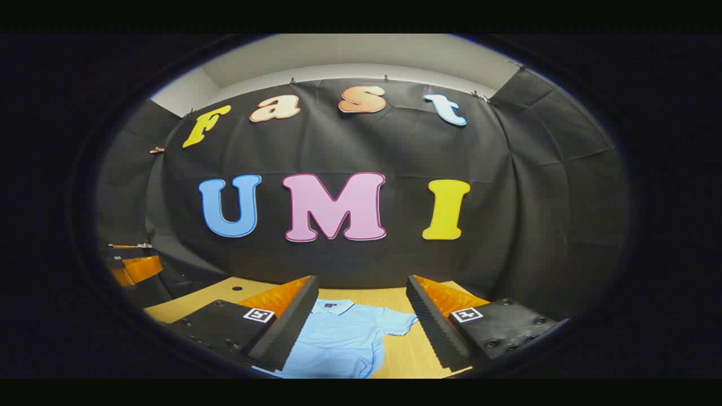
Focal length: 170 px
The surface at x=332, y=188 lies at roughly 59.5 cm from the camera.
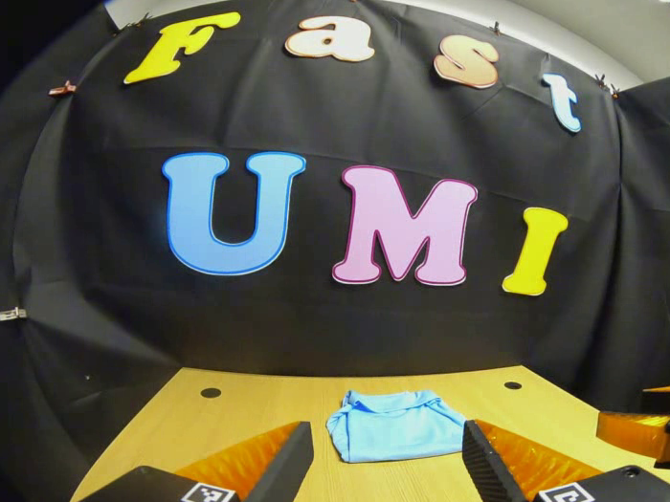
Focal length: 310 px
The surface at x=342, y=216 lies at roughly 70.2 cm from the camera.
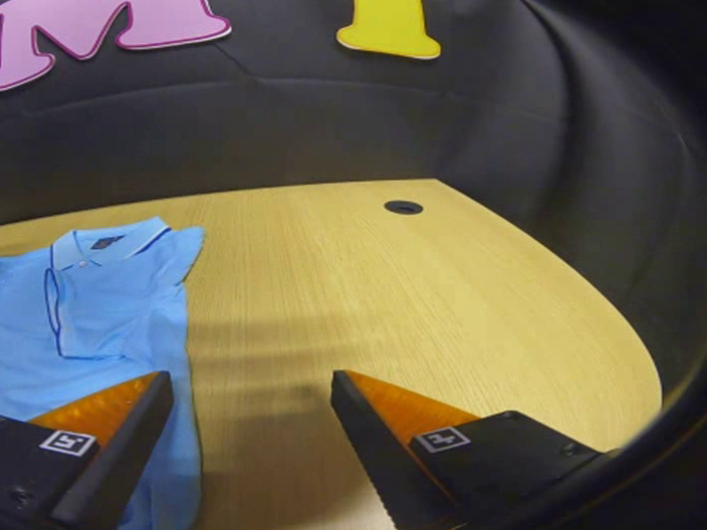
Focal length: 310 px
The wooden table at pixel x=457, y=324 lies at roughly 24.1 cm from the camera.
